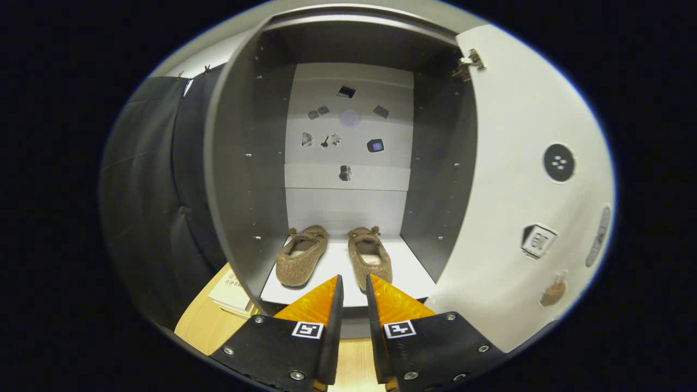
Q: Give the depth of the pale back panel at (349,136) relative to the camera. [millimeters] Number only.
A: 447
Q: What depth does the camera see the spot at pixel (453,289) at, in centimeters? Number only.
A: 22.4
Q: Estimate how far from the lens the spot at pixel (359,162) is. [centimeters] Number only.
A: 46.6
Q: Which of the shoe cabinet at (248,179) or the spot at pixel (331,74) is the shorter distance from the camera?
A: shoe cabinet at (248,179)
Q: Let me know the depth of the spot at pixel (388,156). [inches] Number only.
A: 18.4
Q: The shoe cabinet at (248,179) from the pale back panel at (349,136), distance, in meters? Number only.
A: 0.298
